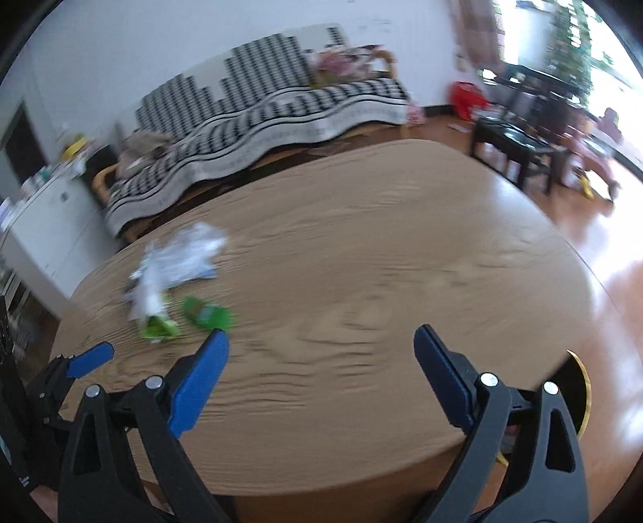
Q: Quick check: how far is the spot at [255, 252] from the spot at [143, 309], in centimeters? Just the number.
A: 18.1
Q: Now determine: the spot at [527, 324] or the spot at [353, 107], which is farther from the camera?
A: spot at [353, 107]
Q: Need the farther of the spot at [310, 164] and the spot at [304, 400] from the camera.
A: spot at [310, 164]
